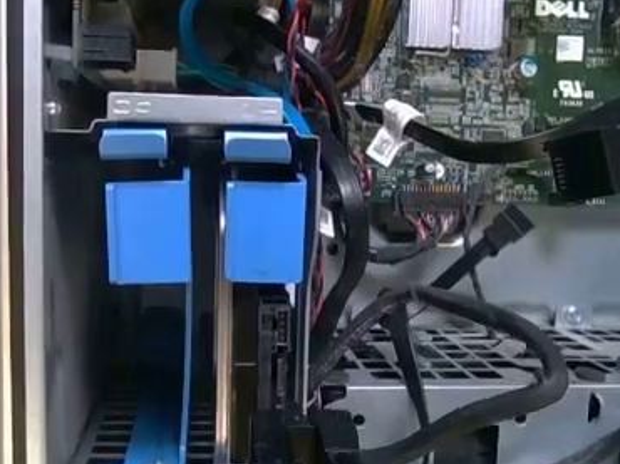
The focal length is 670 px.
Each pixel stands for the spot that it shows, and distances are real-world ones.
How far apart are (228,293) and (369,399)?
88 millimetres

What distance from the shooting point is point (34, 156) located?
0.145 meters

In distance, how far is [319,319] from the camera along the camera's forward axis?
23.3cm

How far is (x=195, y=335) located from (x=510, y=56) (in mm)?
201

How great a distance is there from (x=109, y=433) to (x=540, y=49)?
25.3 cm

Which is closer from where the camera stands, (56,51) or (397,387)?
(56,51)

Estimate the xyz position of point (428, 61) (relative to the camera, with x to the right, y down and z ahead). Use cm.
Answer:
(5.3, -7.8, 31.0)

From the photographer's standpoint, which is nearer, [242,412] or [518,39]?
[242,412]

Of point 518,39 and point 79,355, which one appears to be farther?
point 518,39

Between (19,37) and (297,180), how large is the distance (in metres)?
0.075

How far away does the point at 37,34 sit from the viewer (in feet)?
0.470

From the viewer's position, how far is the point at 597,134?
0.136m

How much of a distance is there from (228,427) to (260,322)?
31mm

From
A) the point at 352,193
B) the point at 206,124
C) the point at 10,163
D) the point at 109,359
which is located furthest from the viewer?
the point at 109,359

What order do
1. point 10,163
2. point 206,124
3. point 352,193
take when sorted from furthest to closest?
point 352,193, point 206,124, point 10,163

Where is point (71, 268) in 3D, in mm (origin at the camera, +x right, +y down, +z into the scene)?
(-71, 11, 190)

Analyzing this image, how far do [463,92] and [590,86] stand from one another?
0.205 feet

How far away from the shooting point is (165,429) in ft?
0.782

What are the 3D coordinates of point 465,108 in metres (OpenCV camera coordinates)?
(0.071, -0.058, 0.315)

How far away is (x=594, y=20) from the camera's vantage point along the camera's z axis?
321mm

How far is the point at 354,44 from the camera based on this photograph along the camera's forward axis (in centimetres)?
24.0

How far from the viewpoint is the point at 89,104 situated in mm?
186

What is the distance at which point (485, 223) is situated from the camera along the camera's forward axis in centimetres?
33.0
